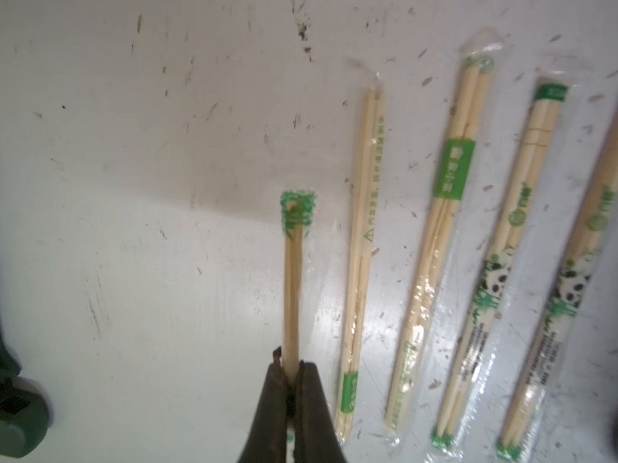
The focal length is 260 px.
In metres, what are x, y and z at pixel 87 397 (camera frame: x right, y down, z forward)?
(-0.174, 0.122, 0.193)

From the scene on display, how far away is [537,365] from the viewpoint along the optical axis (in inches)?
6.29

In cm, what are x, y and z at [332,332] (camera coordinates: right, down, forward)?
(1.4, 6.0, 16.5)

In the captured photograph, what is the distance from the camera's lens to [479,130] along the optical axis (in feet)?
0.438

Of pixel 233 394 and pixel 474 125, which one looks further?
pixel 233 394

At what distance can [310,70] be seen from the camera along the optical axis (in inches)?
5.19

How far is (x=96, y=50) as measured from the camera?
5.31 inches

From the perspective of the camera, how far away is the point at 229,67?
0.438ft

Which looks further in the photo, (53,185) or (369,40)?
(53,185)

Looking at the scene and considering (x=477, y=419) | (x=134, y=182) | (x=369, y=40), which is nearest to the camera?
(x=369, y=40)

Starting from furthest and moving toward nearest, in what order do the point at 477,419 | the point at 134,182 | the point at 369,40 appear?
the point at 477,419, the point at 134,182, the point at 369,40

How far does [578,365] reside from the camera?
6.28 inches

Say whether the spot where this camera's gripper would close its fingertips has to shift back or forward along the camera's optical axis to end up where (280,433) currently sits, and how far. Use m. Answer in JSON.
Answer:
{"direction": "back", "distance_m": 0.032}

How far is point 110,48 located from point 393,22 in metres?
0.149

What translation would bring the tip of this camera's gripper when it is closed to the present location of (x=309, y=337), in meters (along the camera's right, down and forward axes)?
(0.006, 0.014, 0.072)

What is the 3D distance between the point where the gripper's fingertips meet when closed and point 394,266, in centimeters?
8.5

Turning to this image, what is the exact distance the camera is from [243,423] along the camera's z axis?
18.8 centimetres

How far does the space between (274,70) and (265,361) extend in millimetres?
166

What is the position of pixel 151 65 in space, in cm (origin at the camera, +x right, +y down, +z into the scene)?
(-8.6, -8.5, 13.5)

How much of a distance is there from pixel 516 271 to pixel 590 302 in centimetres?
4.4

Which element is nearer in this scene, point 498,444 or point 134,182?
point 134,182

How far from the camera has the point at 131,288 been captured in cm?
16.8

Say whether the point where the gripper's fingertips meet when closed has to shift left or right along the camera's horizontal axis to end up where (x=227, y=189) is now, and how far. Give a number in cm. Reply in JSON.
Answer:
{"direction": "left", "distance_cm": 4.2}

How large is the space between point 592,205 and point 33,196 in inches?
12.58

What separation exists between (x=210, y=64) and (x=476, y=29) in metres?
0.130

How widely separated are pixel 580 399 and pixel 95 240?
0.313m

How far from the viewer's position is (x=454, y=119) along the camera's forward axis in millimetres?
132
